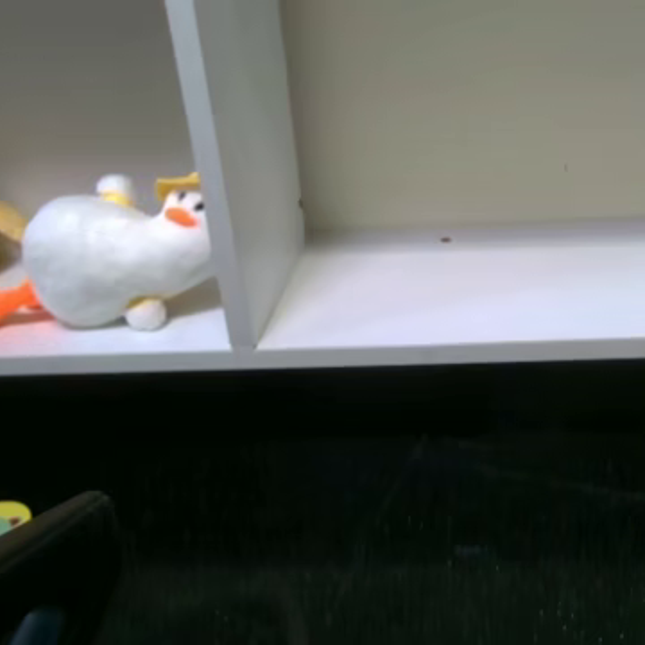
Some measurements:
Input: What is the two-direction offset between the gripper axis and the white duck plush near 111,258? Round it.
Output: Left 6 inches and down 2 inches
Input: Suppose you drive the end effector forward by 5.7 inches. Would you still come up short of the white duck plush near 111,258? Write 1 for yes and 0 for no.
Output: 1
